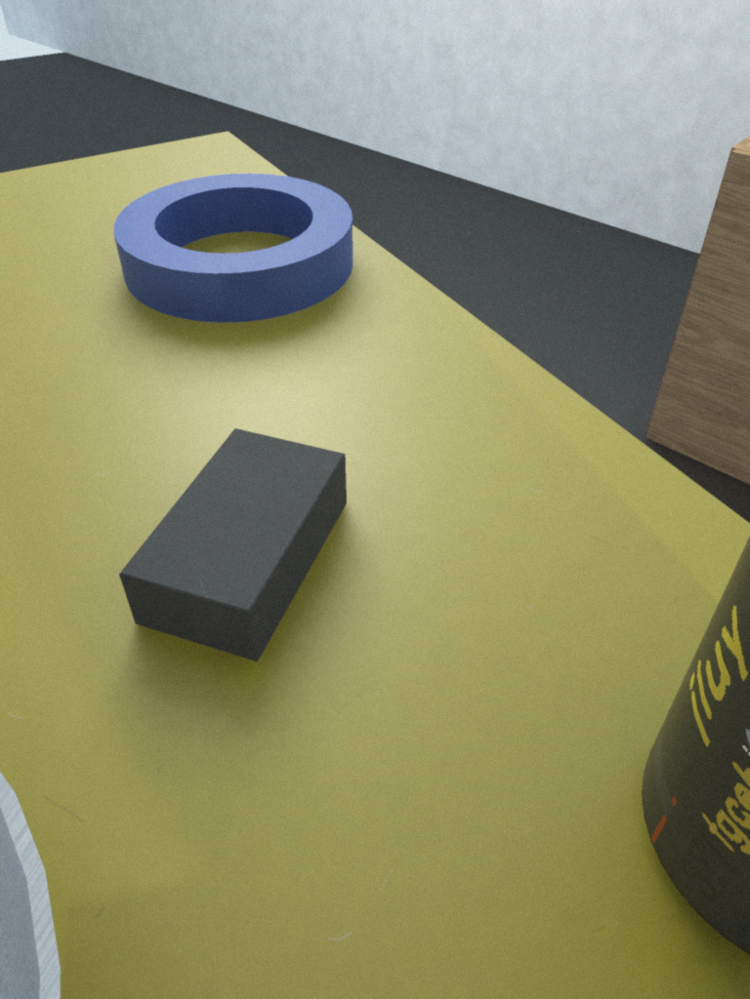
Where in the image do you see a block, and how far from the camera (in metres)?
(237, 543), 0.225 metres

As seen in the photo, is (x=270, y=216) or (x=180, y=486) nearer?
(x=180, y=486)

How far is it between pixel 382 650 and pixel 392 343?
16.3cm

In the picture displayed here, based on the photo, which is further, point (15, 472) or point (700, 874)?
point (15, 472)

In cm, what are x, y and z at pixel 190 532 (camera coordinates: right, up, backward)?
(-5.3, -0.9, -22.9)

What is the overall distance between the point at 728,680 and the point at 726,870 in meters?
0.043

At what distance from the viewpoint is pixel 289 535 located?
228 millimetres

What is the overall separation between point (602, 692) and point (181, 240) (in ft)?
1.035

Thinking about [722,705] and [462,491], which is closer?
[722,705]

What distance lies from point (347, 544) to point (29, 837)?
0.446 feet

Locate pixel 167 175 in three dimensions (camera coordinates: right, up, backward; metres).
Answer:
(-0.127, 0.199, -0.486)

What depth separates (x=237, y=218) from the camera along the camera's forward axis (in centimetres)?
42.2

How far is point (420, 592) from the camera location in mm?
242

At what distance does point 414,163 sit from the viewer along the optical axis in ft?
9.328

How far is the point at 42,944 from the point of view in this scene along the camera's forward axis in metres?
0.126

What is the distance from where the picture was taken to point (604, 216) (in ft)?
8.083

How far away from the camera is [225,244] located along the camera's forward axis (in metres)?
0.416

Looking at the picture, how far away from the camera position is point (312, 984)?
0.538ft
